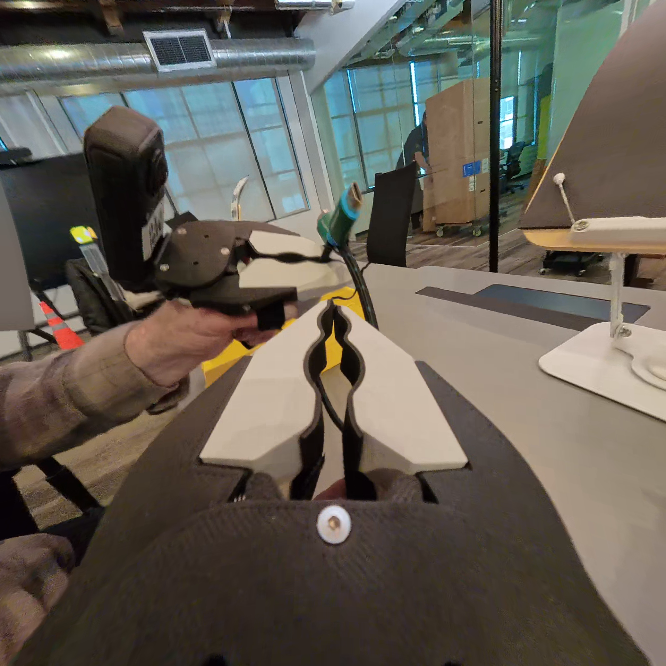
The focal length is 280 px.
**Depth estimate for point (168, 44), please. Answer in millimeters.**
Maybe 3160 mm.

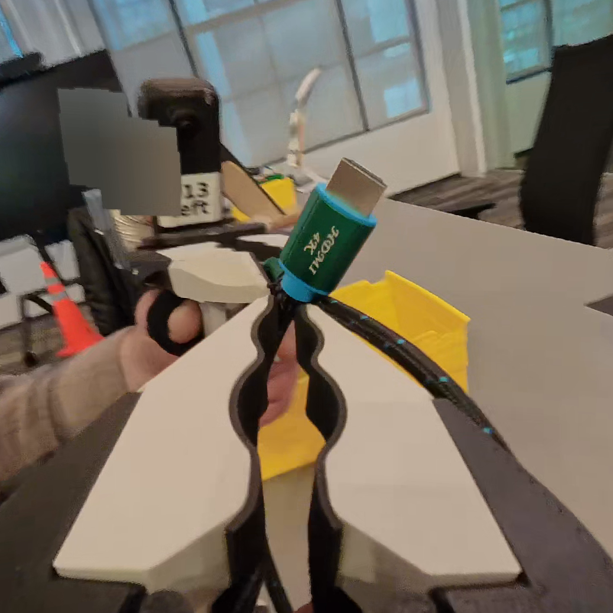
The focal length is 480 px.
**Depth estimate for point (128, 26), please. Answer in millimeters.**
Maybe 4597 mm.

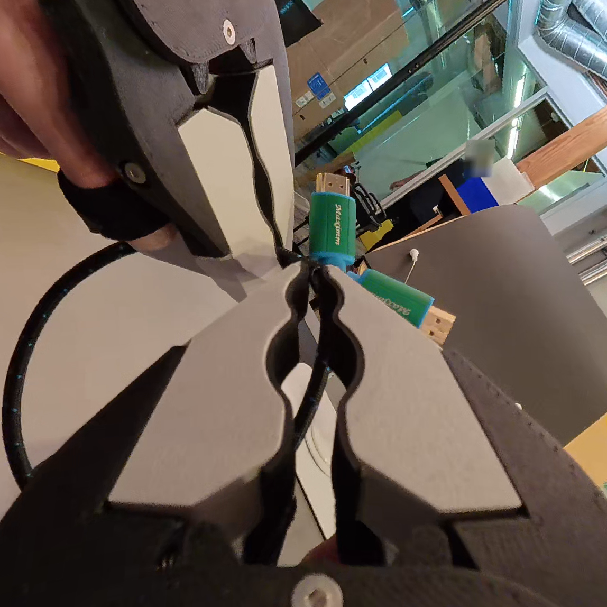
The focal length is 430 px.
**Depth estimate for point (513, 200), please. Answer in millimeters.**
Maybe 1649 mm.

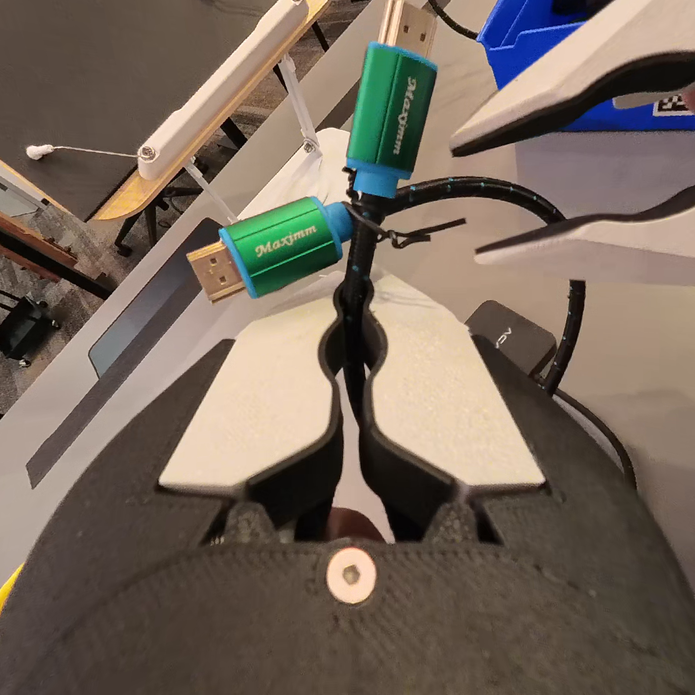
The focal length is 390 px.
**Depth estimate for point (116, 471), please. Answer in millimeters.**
Maybe 69 mm.

